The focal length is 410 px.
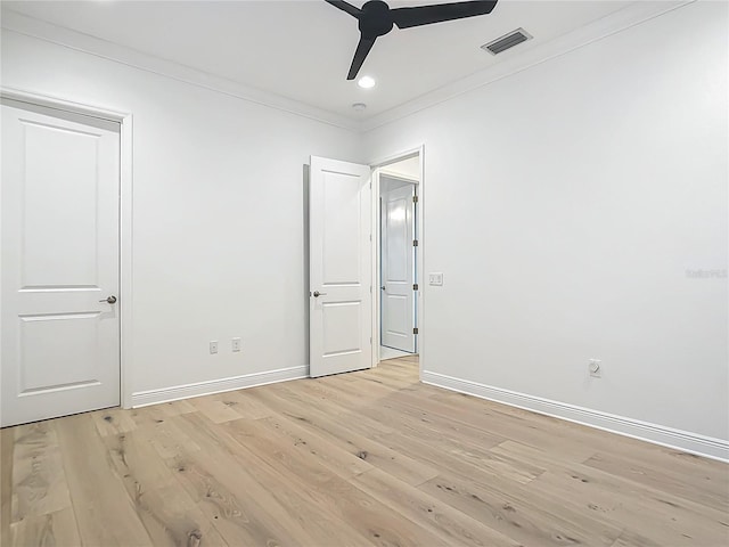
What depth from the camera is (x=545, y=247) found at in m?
3.14

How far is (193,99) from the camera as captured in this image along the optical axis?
3.58 metres

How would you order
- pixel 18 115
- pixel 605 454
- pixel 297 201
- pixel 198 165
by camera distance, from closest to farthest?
pixel 605 454
pixel 18 115
pixel 198 165
pixel 297 201

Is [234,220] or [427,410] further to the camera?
[234,220]

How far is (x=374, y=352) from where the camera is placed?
4766mm

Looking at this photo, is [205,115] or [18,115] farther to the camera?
[205,115]

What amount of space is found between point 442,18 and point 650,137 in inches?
60.0

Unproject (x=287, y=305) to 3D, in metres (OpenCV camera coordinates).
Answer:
(-0.78, 0.33, 4.17)

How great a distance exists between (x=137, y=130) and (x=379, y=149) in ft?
7.93

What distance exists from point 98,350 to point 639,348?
3.89 m

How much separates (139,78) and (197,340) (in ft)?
7.27

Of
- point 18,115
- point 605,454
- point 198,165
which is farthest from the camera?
point 198,165

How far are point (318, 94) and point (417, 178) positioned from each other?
76.0 inches

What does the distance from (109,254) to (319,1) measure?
2417mm

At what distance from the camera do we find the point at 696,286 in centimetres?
243

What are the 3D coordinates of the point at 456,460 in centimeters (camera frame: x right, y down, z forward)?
(52, 107, 233)

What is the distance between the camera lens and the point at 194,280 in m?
3.56

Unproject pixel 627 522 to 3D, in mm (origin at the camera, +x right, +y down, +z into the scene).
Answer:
(1120, 1061, 1743)

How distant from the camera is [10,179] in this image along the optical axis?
284cm

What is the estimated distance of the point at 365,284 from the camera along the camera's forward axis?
462 centimetres

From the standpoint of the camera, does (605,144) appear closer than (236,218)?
Yes

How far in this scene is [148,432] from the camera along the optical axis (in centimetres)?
274

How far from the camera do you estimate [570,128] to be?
3.00 meters
